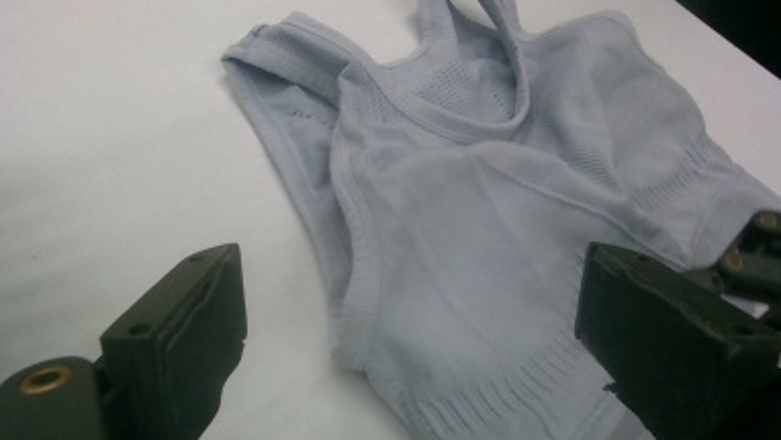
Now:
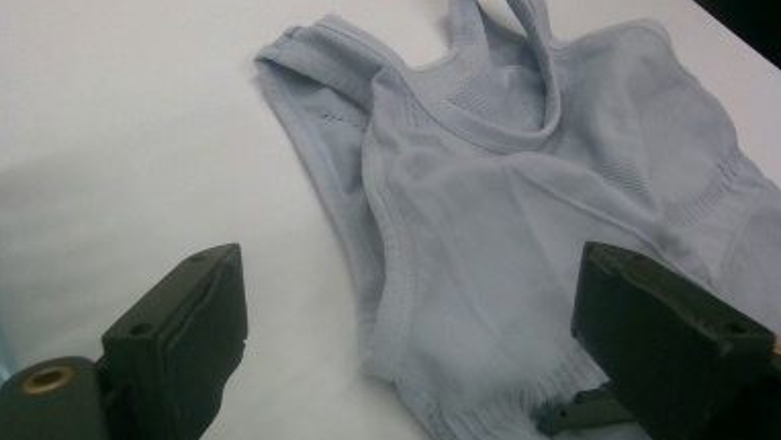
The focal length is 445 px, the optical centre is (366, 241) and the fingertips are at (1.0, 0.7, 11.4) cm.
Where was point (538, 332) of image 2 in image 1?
[515, 316]
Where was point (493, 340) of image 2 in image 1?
[465, 325]
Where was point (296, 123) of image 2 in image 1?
[265, 122]
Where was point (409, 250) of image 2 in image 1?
[375, 239]
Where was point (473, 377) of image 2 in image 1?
[445, 363]
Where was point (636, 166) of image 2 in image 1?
[602, 152]
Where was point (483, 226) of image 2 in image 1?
[450, 214]
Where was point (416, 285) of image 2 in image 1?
[382, 272]
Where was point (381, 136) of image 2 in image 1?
[348, 130]
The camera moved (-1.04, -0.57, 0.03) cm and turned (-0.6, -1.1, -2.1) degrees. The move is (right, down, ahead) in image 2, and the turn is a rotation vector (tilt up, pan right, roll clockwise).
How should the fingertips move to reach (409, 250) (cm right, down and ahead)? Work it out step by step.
Same point in image 1: (375, 239)
Lens distortion: small
With the camera's turn undone = (375, 239) rotated by (0.6, 1.1, 2.1) degrees = (384, 235)
Disparity in x = 384 − 409 = -25 px
Pixels from centre = 384 − 366 = 18 px
Depth = (focal length × move right − pixels from centre × move ahead) / disparity = (445 × (-1.04) − 18 × 0.03) / (-25) = (-462.8 − 0.54) / (-25) = -463.34 / (-25) = 18.5 cm
Right of the camera = (x − centre x) × depth / focal length = (409 − 366) × 18.5 / 445 = 1.8 cm
Down from the camera = (y − centre y) × depth / focal length = (250 − 241) × 18.5 / 445 = 0.4 cm
From the fingertips = (right, down, depth) − fingertips = (1.8, 0.4, 18.5) − (1.0, 0.7, 11.4) = (0.8, -0.3, 7.1) cm
If I closed now, would that point be between the fingertips? no
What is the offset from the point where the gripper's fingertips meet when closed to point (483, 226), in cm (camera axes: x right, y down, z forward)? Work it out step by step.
Same point in image 1: (450, 214)
Lens distortion: small
With the camera's turn undone = (450, 214) rotated by (0.6, 1.1, 2.1) degrees = (460, 212)
Disparity in x = 460 − 483 = -23 px
Pixels from centre = 460 − 366 = 94 px
Depth = (focal length × move right − pixels from centre × move ahead) / disparity = (445 × (-1.04) − 94 × 0.03) / (-23) = (-462.8 − 2.82) / (-23) = -465.62 / (-23) = 20.2 cm
Right of the camera = (x − centre x) × depth / focal length = (483 − 366) × 20.2 / 445 = 5.3 cm
Down from the camera = (y − centre y) × depth / focal length = (226 − 241) × 20.2 / 445 = -0.7 cm
From the fingertips = (right, down, depth) − fingertips = (5.3, -0.7, 20.2) − (1.0, 0.7, 11.4) = (4.3, -1.4, 8.8) cm
If I closed now, would that point be between the fingertips? no
